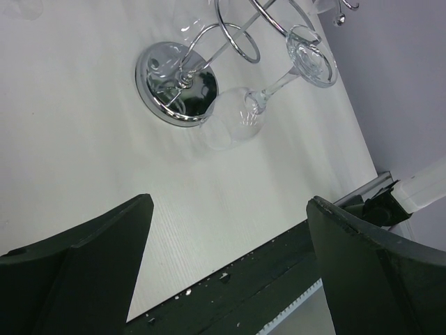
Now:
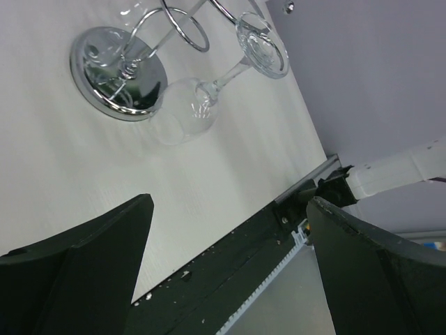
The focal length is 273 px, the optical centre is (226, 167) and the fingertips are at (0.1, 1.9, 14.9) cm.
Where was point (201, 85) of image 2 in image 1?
[250, 94]
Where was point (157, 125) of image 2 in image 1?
[206, 131]
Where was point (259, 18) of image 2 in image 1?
[309, 30]
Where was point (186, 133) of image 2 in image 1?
[233, 139]
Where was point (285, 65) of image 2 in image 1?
[333, 75]
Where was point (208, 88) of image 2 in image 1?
[257, 97]
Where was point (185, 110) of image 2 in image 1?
[233, 117]
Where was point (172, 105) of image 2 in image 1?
[222, 113]
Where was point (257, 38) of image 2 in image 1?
[306, 49]
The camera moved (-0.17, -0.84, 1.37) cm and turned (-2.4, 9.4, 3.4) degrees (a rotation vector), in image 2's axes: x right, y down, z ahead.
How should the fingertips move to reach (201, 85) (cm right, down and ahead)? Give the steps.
Same point in image 1: (250, 94)
Lens distortion: small
With the camera's turn undone = (250, 94) rotated by (2.4, -9.4, -3.4) degrees = (200, 82)
Disparity in y = 82 - 85 = -3 px, too small to triangulate
Depth ≈ 32.2 cm
Right of the camera = (x - centre x) · depth / focal length = (201 - 226) · 32.2 / 273 = -2.9 cm
Down from the camera = (y - centre y) · depth / focal length = (85 - 167) · 32.2 / 273 = -9.7 cm
Offset = (right, down, depth) - fingertips = (-2.9, -9.7, 32.2) - (0.1, 1.9, 14.9) = (-3.0, -11.6, 17.3) cm
Would closing now pinch that exact spot? no
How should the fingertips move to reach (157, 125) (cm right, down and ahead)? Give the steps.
Same point in image 1: (206, 131)
Lens distortion: small
With the camera's turn undone = (206, 131) rotated by (2.4, -9.4, -3.4) degrees = (157, 121)
Disparity in y = 121 - 125 = -4 px, too small to triangulate
Depth ≈ 38.7 cm
Right of the camera = (x - centre x) · depth / focal length = (157 - 226) · 38.7 / 273 = -9.8 cm
Down from the camera = (y - centre y) · depth / focal length = (125 - 167) · 38.7 / 273 = -6.0 cm
Offset = (right, down, depth) - fingertips = (-9.8, -6.0, 38.7) - (0.1, 1.9, 14.9) = (-9.9, -7.9, 23.8) cm
Would closing now pinch that exact spot? no
